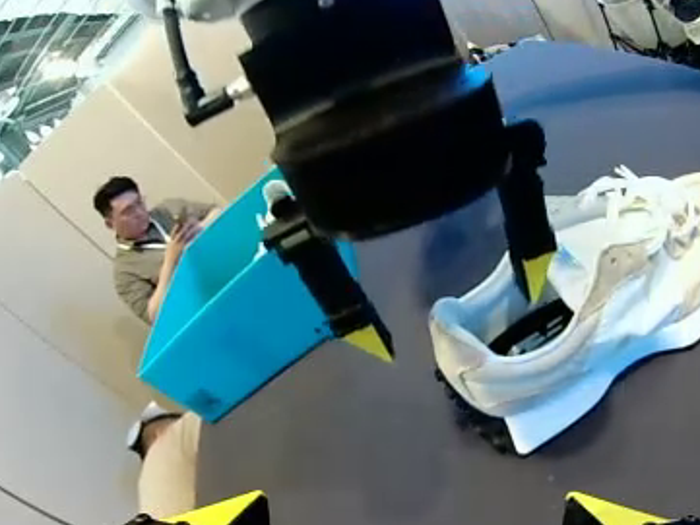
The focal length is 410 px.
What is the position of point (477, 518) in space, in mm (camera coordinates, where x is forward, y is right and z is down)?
(237, 87, 179)

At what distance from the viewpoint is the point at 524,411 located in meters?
0.236

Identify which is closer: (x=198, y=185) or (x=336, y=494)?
(x=336, y=494)

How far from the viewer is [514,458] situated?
254 millimetres

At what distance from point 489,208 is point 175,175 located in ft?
8.361

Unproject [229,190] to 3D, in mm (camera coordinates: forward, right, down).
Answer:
(2737, -833, -514)

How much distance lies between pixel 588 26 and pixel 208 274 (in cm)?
219.1

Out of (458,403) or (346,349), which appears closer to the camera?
(458,403)

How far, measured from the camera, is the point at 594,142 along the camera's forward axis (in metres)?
0.453

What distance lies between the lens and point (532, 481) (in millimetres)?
232

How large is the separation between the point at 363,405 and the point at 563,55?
2.687 feet

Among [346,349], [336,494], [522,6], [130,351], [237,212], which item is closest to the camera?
[336,494]

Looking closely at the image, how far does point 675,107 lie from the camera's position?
1.312ft

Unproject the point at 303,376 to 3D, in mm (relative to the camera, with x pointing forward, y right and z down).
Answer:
(490, -59, 138)

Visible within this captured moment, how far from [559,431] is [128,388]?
2.128 meters

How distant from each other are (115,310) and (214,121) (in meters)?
1.283

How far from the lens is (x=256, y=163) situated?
262.3 centimetres

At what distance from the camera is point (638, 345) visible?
21.9 centimetres

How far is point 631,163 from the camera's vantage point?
1.259 ft

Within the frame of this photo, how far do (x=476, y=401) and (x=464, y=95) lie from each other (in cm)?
20.1

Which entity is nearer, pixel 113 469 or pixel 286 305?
pixel 286 305

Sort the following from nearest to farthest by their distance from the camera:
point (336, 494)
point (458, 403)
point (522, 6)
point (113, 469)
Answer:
point (458, 403) < point (336, 494) < point (113, 469) < point (522, 6)

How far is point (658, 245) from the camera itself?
197 mm
